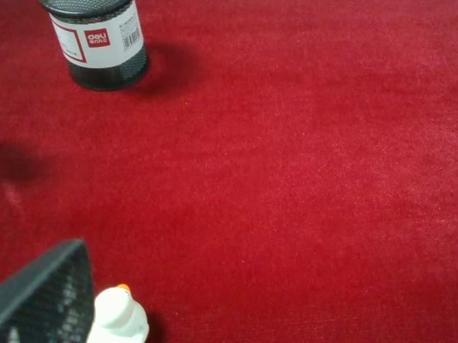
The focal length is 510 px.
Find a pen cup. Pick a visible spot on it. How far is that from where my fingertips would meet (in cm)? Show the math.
Where the fingertips would meet: at (292, 273), depth ≈ 12.0 cm
Pen cup: at (93, 27), depth ≈ 48.3 cm
Forward = object depth − fingertip depth = 48.3 − 12.0 = 36.3 cm
Right of the fingertips ≈ -17.1 cm
Down from the fingertips ≈ -13.6 cm
Total distance = √(forward² + right² + down²) = √(36.3² + (-17.1)² + (-13.6)²) = 42.4 cm
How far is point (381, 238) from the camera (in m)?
0.423
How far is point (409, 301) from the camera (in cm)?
38.7
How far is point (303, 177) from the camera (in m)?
0.466
